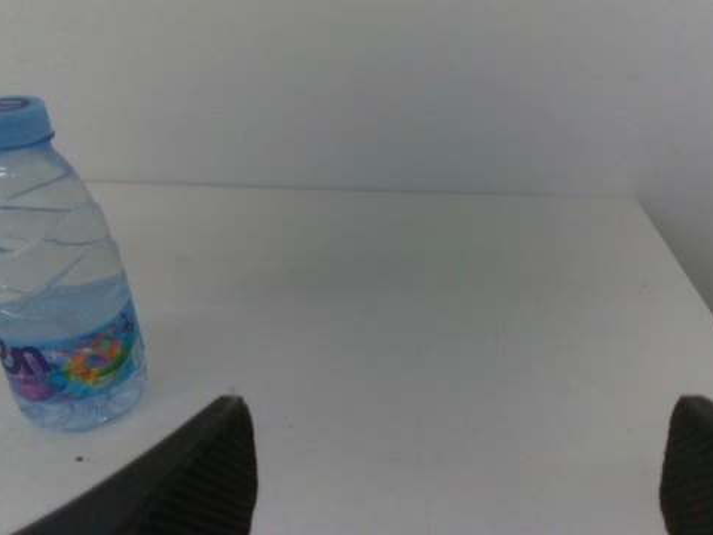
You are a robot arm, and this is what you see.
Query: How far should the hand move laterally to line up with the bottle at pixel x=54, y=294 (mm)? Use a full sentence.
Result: Centering the tool tip on the bottle at pixel x=54, y=294 calls for a sideways translation of 177 mm to the left.
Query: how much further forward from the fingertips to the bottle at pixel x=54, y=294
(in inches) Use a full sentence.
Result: For the fingertips to be even with the bottle at pixel x=54, y=294, the arm must advance 7.3 in.
